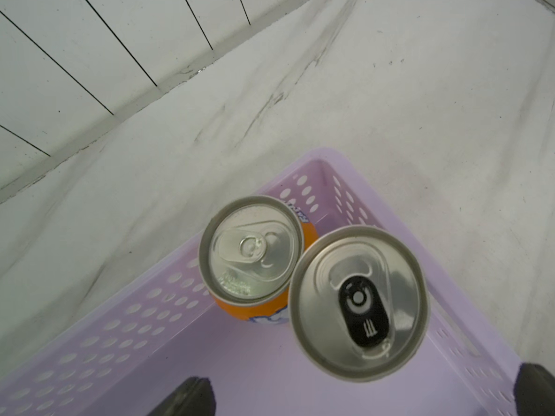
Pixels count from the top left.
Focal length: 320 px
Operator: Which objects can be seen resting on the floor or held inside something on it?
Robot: A plastic basket and two drink cans
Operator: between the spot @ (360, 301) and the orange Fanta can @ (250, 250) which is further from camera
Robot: the orange Fanta can
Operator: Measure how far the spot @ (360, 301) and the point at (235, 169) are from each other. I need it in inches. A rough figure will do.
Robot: 9 inches
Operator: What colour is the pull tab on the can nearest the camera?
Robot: The pull tab is black.
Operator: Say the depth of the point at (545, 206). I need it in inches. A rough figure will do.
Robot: 9 inches
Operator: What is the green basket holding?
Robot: The basket is light purple, not green; it holds two cans.
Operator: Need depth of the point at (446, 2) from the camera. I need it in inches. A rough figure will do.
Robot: 13 inches
